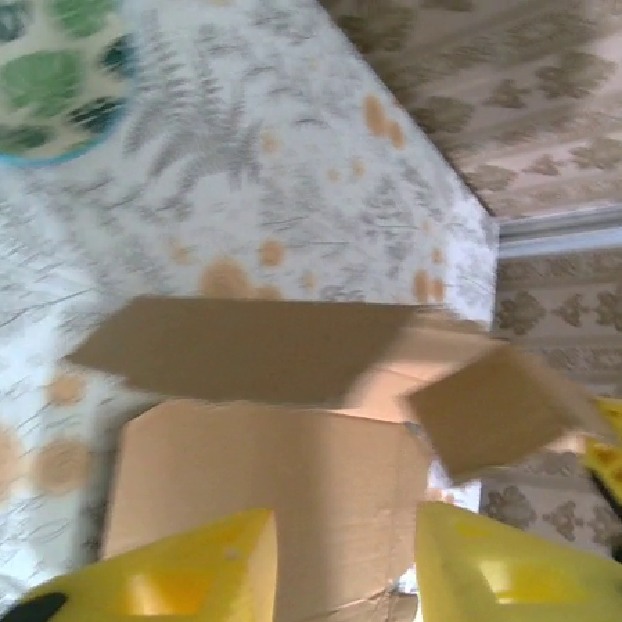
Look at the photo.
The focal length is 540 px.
How far must the jaws travel forward to reach the level of the box near (272, 437)?
Options: 43.9cm | 24.1cm
24.1cm
how far is the leaf-patterned bowl near (10, 79) off the gripper centerline, left or right?
Options: 14.9cm to the right | 14.9cm to the left
14.9cm to the left
Distance from the jaw tips to the leaf-patterned bowl near (10, 79) along the approach axis?
Options: 19.4cm | 48.4cm | 76.4cm | 30.6cm
19.4cm
side-to-side offset of the box near (272, 437) from fingertips
Options: 4.9cm to the left | 4.9cm to the right
4.9cm to the left
To point my fingers straight at the leaf-patterned bowl near (10, 79), up or down in my image?
Options: up | down
up
